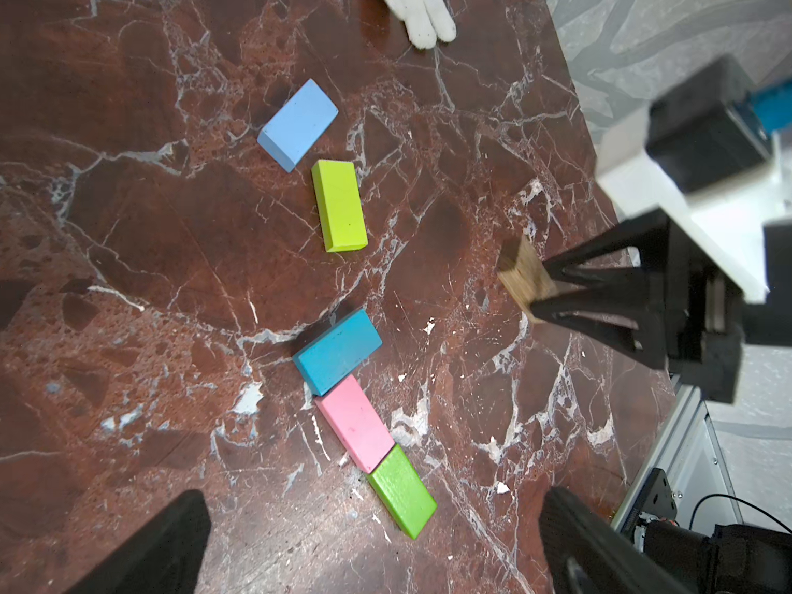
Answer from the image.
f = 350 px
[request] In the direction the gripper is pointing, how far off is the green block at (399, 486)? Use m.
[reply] 0.109 meters.
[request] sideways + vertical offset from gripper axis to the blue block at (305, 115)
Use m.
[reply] Left by 0.049 meters and up by 0.091 meters.
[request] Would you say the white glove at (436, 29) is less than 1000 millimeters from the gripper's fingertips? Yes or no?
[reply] Yes.
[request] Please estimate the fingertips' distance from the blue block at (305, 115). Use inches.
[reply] 9.6 inches.
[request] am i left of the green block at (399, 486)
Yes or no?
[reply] Yes.
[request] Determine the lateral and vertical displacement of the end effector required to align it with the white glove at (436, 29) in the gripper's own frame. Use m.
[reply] Right by 0.063 meters and up by 0.165 meters.
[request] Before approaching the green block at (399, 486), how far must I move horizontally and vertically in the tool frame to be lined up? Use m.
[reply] Right by 0.018 meters and down by 0.133 meters.
